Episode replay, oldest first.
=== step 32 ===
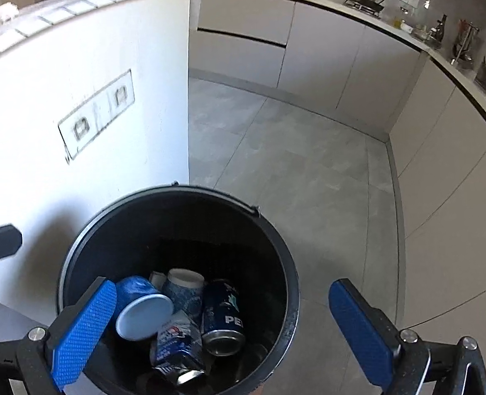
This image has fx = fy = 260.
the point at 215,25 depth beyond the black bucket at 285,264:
1158 mm
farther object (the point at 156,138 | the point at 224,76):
the point at 224,76
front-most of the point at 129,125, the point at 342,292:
the point at 342,292
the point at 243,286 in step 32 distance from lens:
348 mm
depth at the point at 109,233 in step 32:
261 mm
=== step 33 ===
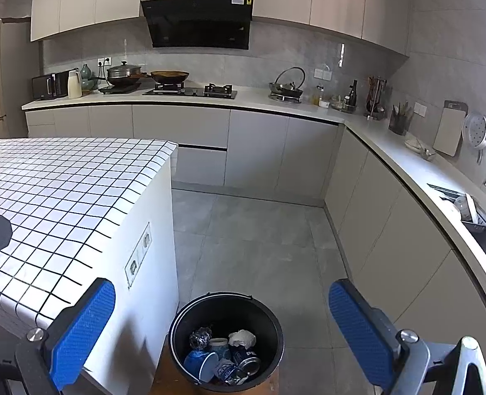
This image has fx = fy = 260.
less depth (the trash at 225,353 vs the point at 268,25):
the trash at 225,353
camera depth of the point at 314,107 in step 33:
1974 mm
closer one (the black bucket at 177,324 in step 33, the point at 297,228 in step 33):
the black bucket at 177,324 in step 33
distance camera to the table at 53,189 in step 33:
487 mm
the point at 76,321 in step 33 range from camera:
68 mm
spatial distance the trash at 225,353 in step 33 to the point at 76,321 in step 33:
581 mm
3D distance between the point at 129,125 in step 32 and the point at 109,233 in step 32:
288 mm
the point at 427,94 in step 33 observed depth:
1393 mm
